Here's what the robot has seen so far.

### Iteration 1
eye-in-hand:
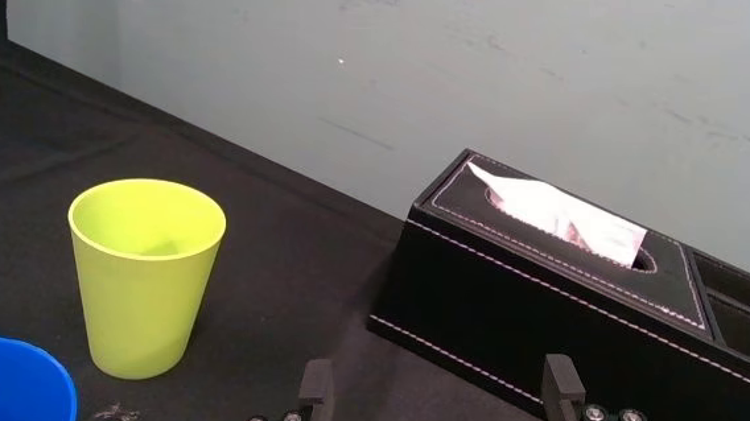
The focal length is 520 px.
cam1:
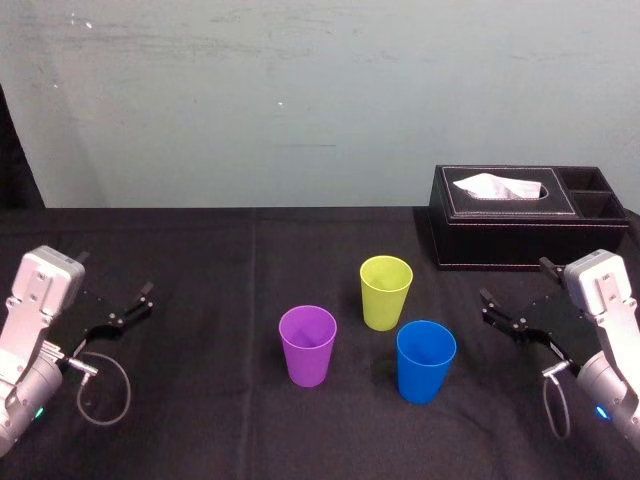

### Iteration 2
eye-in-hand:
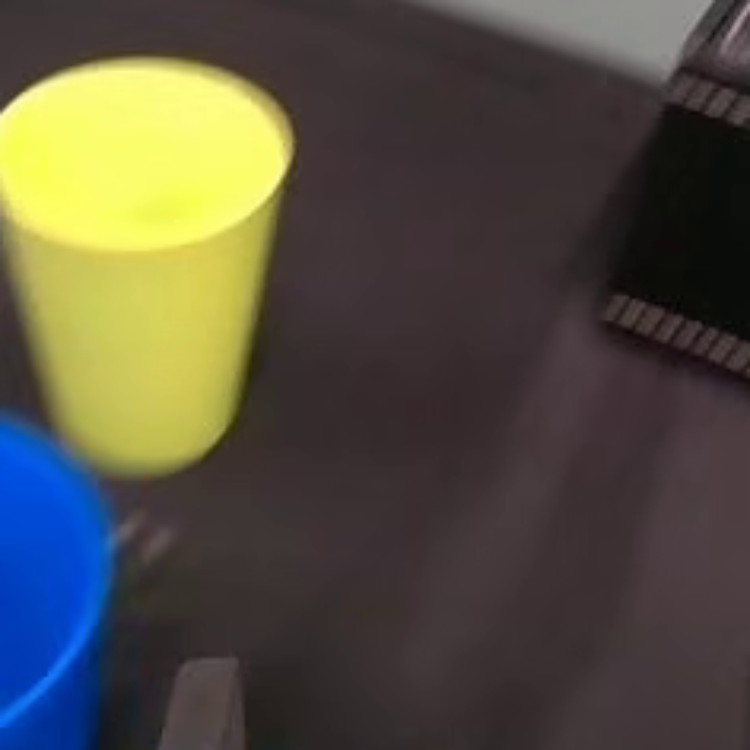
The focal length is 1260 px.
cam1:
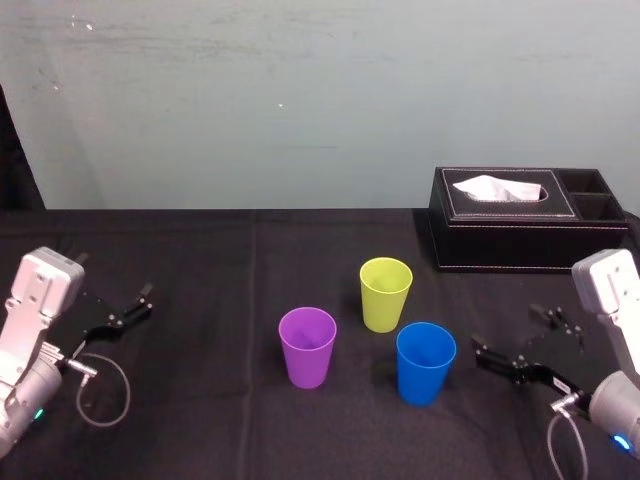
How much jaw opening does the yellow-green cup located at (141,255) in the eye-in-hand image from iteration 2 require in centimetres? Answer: 6.1 cm
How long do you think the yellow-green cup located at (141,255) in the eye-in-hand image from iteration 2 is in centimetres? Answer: 9.5 cm
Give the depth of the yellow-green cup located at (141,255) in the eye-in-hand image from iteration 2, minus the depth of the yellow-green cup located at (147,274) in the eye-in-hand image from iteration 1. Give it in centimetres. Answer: 3.7 cm
